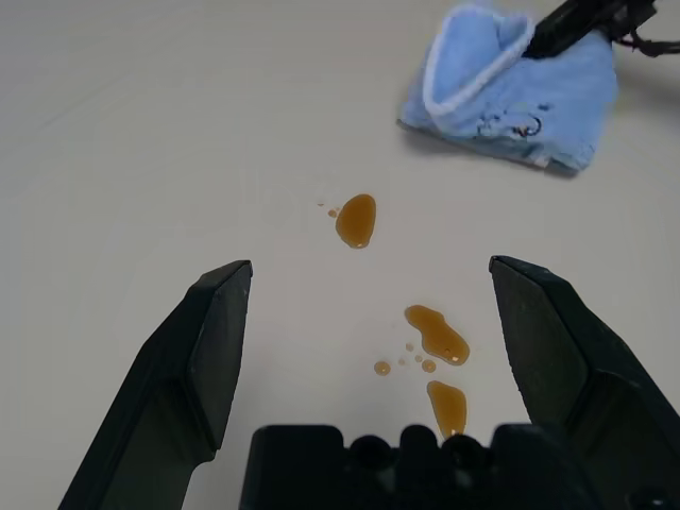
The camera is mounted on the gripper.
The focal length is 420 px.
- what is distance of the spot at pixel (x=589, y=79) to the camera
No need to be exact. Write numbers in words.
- Thirty-seven centimetres.
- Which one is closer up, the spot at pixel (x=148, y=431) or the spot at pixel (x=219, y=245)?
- The spot at pixel (x=148, y=431).
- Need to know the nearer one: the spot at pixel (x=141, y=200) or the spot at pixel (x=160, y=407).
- The spot at pixel (x=160, y=407).
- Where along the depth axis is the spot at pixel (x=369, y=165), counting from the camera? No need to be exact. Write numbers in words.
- Thirty-eight centimetres.
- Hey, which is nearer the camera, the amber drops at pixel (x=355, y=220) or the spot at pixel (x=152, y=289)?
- The spot at pixel (x=152, y=289).
